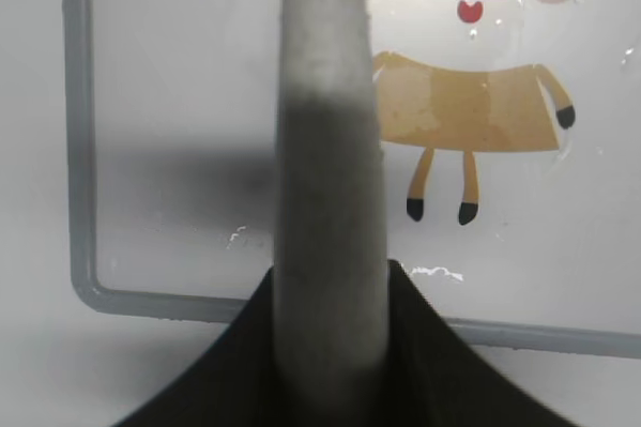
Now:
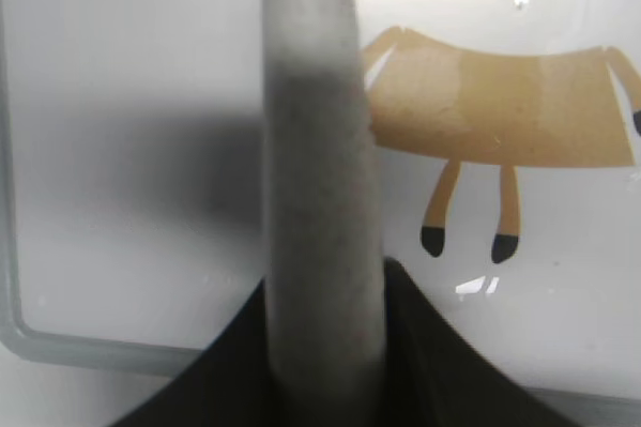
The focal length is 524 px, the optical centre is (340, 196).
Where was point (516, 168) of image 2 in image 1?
[474, 153]
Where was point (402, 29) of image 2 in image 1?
[390, 53]
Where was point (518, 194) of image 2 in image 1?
[476, 172]
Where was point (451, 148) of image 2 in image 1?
[426, 139]
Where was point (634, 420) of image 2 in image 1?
[570, 345]
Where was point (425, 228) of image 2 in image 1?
[409, 200]
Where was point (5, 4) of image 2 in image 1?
[94, 37]
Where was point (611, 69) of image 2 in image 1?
[539, 80]
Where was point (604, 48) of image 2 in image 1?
[533, 65]
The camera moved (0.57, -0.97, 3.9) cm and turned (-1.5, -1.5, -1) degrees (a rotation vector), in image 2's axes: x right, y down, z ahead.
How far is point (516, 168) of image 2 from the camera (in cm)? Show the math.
In image 1: (474, 153)
Lens distortion: small
With the camera's turn undone = (474, 153) rotated by (1.5, 1.5, 1) degrees = (490, 141)
Parallax in y = 141 - 168 = -27 px
Pixels from centre = 141 - 196 = -55 px
Depth = (focal length * move down - pixels from centre * move ahead) / parallax = (524 * (-0.97) - (-55) * 3.9) / (-27) = (-508.28 - (-214.5)) / (-27) = -293.78 / (-27) = 10.9 cm
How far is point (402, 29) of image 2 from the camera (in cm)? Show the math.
In image 1: (390, 53)
Lens distortion: small
With the camera's turn undone = (390, 53) rotated by (1.5, 1.5, 1) degrees = (407, 39)
Parallax in y = 39 - 29 = 10 px
Pixels from centre = 39 - 196 = -157 px
Depth = (focal length * move down - pixels from centre * move ahead) / parallax = (524 * (-0.97) - (-157) * 3.9) / 10 = (-508.28 - (-612.3)) / 10 = 104.02 / 10 = 10.4 cm
